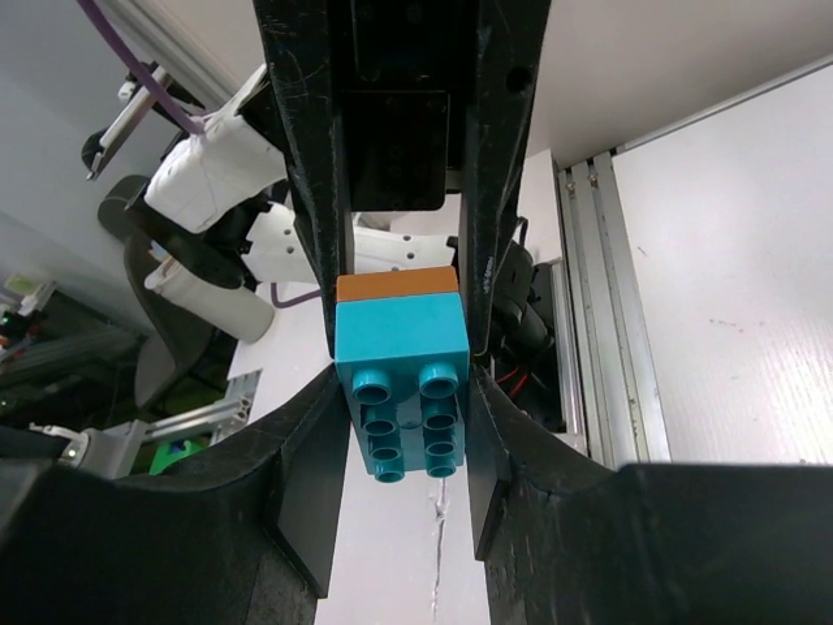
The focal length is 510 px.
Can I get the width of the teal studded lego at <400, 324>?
1.2 in

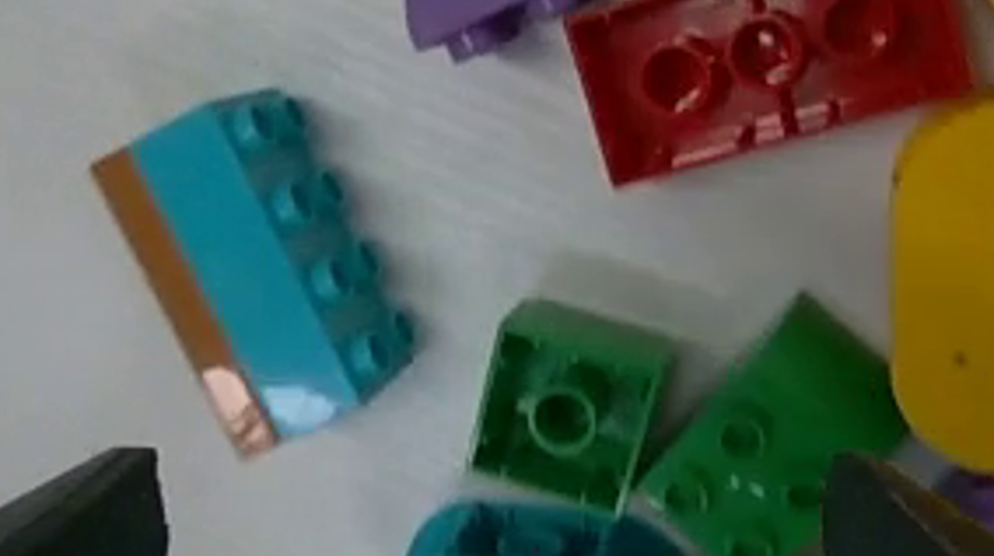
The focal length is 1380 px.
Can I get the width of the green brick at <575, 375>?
1.3 in

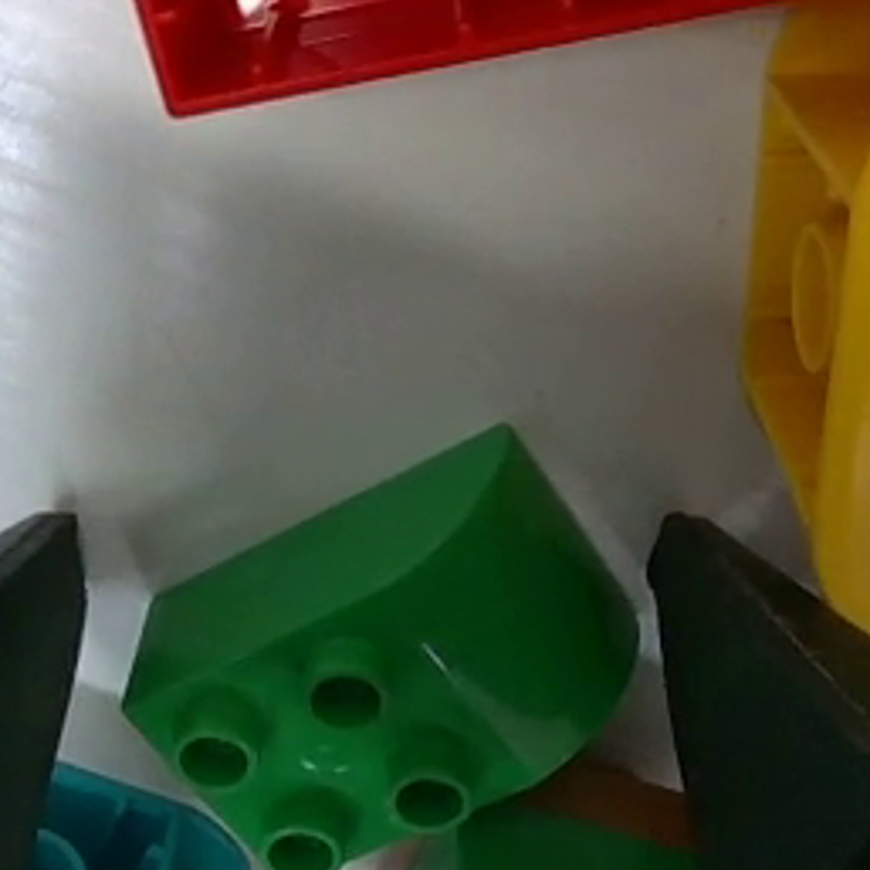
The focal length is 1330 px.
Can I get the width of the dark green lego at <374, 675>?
1.4 in

